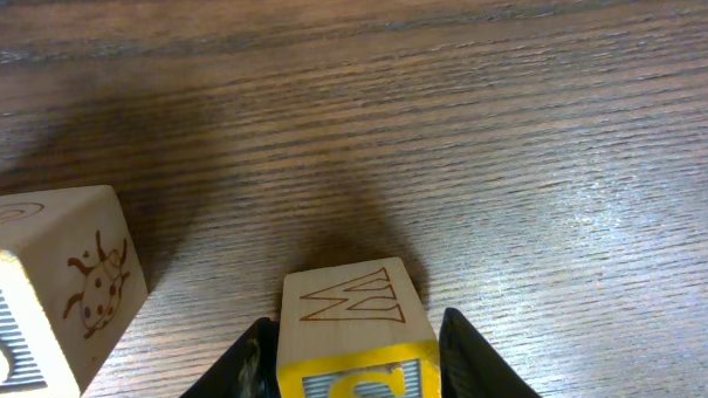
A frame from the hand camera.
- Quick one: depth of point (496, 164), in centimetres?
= 9.1
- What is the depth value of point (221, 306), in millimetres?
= 96
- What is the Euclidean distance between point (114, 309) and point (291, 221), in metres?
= 0.041
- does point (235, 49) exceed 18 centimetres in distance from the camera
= no
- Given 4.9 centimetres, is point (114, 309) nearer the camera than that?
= no
